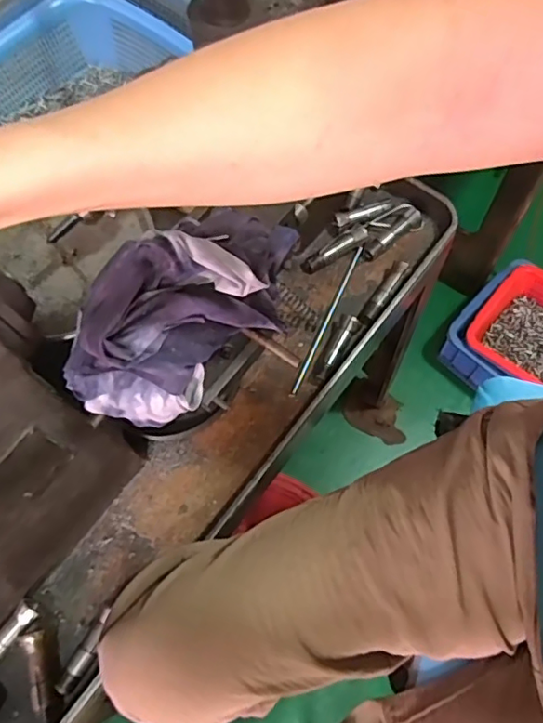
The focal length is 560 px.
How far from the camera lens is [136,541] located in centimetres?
54.8

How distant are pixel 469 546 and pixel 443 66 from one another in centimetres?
29.7

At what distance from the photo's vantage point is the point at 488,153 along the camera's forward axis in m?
0.23

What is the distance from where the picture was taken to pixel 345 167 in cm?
23.4

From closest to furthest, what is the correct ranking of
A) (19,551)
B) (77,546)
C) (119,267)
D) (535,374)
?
(119,267) → (19,551) → (77,546) → (535,374)

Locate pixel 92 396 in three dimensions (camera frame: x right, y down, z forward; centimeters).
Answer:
(-11.8, 2.3, 38.6)

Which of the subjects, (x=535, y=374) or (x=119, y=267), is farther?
(x=535, y=374)

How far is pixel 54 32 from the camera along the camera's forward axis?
0.64 meters

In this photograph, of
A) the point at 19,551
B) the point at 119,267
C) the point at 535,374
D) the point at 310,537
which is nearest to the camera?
the point at 119,267

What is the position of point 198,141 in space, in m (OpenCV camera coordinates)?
(-0.028, -0.086, 0.221)

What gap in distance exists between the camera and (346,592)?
375mm

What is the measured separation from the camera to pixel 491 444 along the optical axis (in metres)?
0.39

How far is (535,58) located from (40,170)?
0.19m

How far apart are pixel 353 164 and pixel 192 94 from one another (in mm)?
70

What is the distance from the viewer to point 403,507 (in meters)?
0.39

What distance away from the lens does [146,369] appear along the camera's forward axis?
0.36 metres

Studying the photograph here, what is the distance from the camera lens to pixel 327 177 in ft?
0.78

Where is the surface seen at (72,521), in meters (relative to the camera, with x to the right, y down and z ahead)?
(-0.177, 0.144, 0.526)

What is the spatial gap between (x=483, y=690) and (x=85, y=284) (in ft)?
1.40

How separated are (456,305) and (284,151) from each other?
3.948 feet

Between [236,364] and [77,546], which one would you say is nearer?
[236,364]

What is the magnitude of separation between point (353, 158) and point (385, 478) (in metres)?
0.26

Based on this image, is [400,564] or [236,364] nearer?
[400,564]
